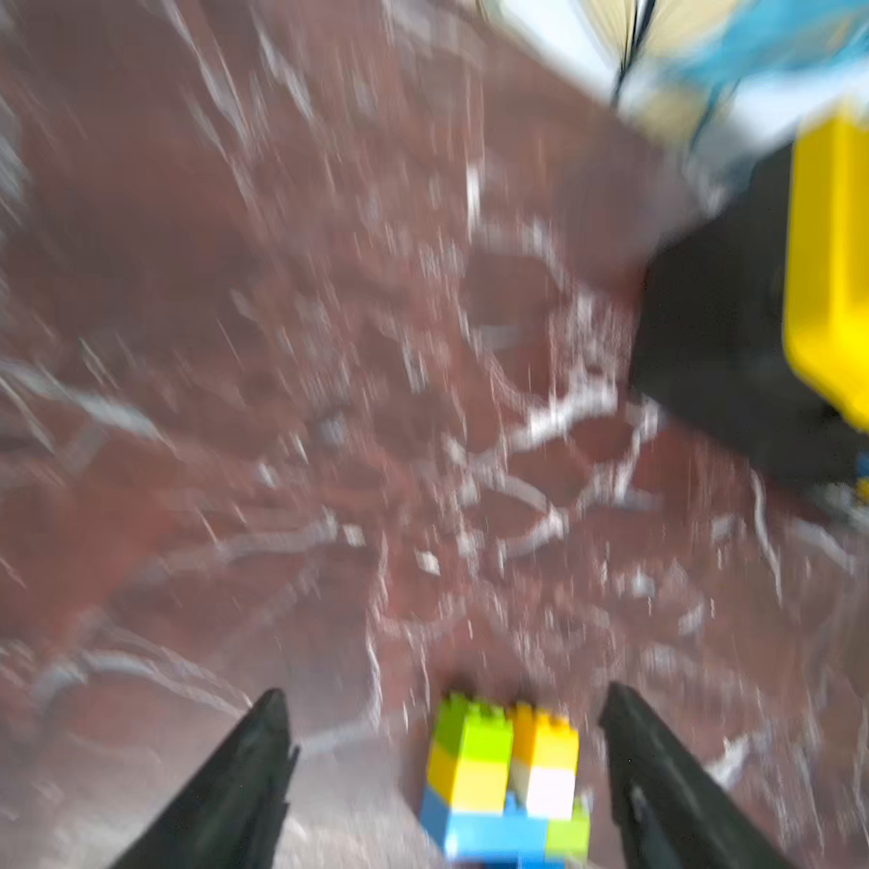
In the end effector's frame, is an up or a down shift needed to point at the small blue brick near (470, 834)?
down

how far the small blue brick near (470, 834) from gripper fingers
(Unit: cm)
21.3

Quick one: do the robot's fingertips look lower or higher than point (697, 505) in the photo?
lower

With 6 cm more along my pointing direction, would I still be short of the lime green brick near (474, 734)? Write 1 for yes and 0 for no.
1

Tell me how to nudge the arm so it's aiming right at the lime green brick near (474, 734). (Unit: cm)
right 1.6 / down 16.6

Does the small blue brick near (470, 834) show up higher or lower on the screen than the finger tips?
lower

